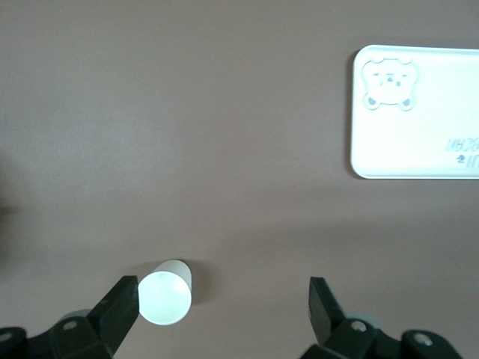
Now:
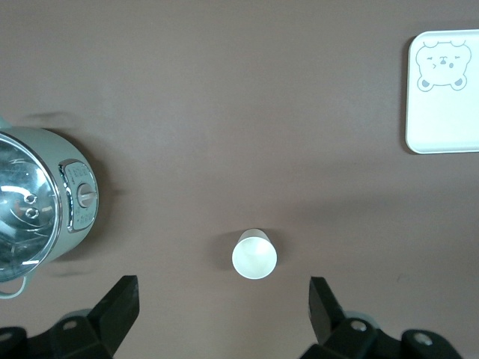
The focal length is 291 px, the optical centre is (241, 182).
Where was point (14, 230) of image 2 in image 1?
out of view
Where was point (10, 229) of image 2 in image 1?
out of view
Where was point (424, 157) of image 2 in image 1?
[372, 182]
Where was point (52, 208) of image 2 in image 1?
out of view
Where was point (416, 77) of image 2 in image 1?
[362, 94]
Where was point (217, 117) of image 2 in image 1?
[135, 126]
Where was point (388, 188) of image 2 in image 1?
[331, 215]
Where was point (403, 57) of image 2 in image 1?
[348, 71]
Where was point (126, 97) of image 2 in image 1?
[24, 95]
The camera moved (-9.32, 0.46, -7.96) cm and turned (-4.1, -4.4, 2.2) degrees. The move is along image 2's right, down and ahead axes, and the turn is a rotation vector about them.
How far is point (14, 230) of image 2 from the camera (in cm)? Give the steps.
Same point in image 1: out of view, so can't triangulate
Depth by eye ≈ 48.1 cm
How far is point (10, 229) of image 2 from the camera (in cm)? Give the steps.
Same point in image 1: out of view, so can't triangulate
Depth by eye ≈ 48.0 cm
